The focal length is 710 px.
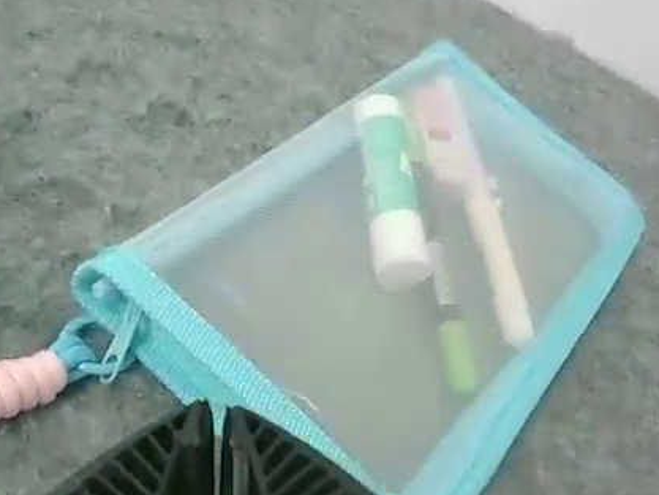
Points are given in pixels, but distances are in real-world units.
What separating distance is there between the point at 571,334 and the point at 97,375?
0.181 m

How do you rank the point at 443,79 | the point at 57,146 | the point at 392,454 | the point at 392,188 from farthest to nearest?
the point at 443,79 > the point at 392,188 > the point at 57,146 > the point at 392,454

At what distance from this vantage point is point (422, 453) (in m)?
0.233

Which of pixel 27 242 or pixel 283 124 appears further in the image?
pixel 283 124

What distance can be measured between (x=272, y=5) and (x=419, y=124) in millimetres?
99

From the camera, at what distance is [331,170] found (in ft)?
0.968

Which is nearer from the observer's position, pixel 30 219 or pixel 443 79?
pixel 30 219

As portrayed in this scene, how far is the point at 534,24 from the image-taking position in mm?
484

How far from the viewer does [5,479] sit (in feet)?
0.585

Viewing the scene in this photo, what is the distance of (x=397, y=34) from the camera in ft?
1.290

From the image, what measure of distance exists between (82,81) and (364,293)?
142mm

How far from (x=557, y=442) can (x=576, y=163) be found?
0.156 metres

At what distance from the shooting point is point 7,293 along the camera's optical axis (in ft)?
0.714

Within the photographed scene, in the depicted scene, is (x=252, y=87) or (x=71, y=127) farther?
(x=252, y=87)

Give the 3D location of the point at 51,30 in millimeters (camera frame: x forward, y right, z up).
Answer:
(297, -117, 91)

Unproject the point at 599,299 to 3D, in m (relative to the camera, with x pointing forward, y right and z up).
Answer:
(0.305, 0.111, -0.022)

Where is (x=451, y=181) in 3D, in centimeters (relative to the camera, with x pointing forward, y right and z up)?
(32.3, 5.4, 2.9)

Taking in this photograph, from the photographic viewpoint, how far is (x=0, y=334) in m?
0.209

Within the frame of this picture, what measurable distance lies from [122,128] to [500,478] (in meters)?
0.189

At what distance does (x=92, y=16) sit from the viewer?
312 mm

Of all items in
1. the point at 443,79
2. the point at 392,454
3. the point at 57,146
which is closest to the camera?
the point at 392,454

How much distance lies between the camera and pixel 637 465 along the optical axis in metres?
0.264

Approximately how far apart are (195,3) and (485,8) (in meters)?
0.190
